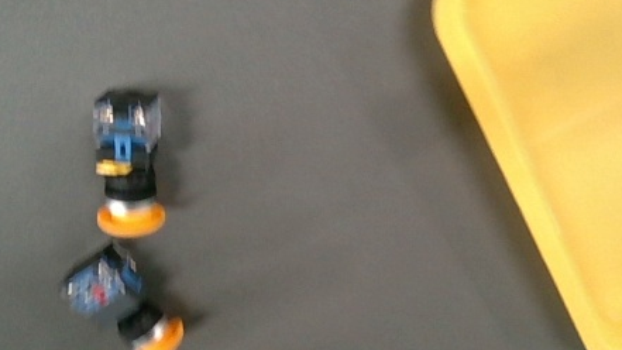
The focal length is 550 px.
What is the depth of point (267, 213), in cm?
35.6
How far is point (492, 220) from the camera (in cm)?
37.7
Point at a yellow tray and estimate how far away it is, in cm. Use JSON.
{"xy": [602, 20], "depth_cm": 32.9}
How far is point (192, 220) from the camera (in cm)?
35.1
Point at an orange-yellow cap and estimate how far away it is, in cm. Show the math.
Pixel: (138, 222)
Endpoints: (97, 223), (165, 219)
Span in the image = √((165 − 97)² + (223 − 219)²) = 68 px
Actual span ≈ 3.8 cm
Distance from the camera = focal length × actual span / span in the image = 550 × 3.8 / 68 = 30.7 cm
